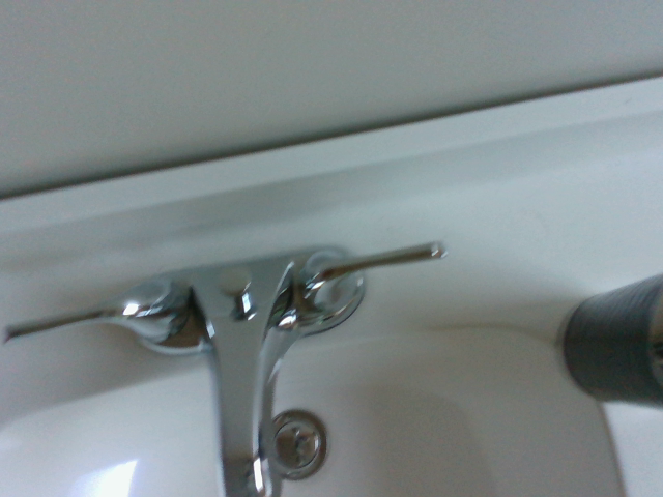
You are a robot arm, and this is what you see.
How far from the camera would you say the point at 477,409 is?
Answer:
Roughly 374 mm.
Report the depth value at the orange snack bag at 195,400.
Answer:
The camera can't see the orange snack bag from here.
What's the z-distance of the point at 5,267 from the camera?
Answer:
Roughly 390 mm.
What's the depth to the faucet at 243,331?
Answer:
Roughly 343 mm.
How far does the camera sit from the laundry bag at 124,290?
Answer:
I don't see the laundry bag anywhere in the frame.
